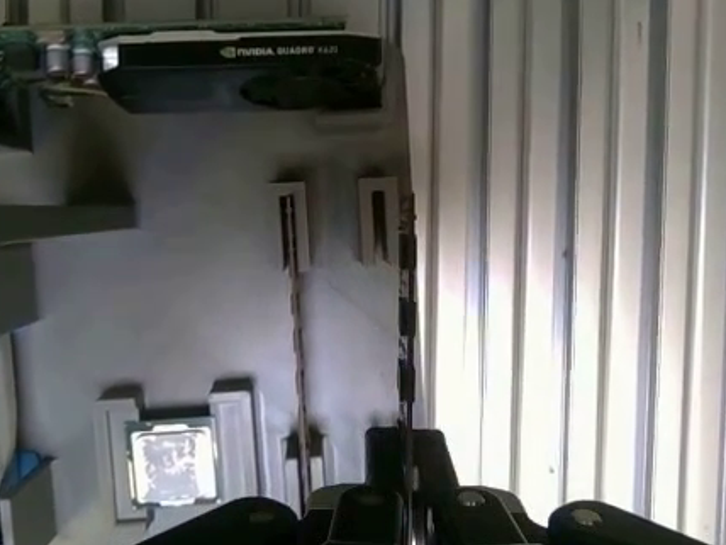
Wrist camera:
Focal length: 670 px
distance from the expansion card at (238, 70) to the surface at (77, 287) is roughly 12.6 cm
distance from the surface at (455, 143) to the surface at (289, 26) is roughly 10.3 cm
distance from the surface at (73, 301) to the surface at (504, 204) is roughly 18.6 cm
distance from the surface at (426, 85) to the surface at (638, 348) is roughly 15.0 cm
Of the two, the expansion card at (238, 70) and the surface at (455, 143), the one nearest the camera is the expansion card at (238, 70).
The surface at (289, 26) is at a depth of 20.6 cm.
